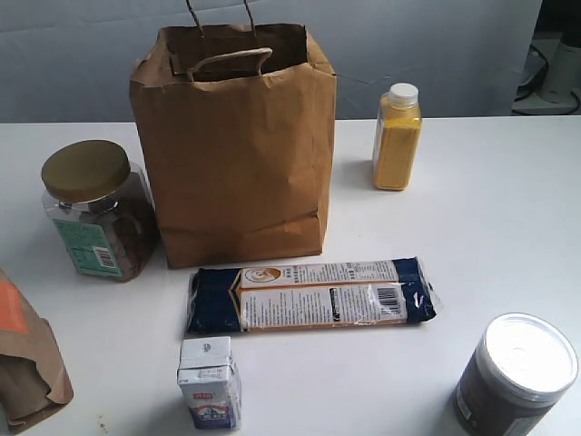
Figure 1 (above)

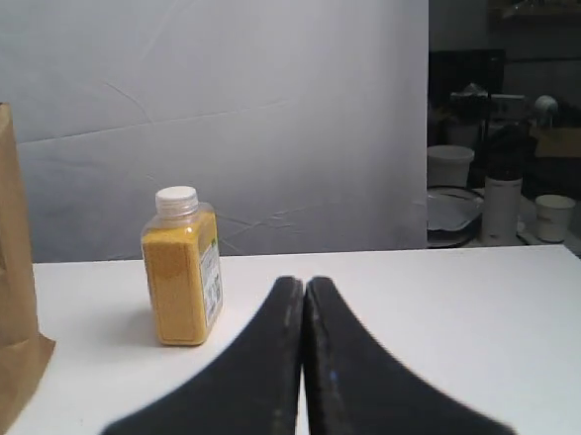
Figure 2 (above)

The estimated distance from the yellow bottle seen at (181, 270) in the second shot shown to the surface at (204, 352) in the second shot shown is 92 millimetres.
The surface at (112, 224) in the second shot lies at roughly 947 millimetres from the camera.
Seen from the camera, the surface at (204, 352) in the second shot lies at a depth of 507 millimetres.
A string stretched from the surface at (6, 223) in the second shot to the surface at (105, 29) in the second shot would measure 532 millimetres.
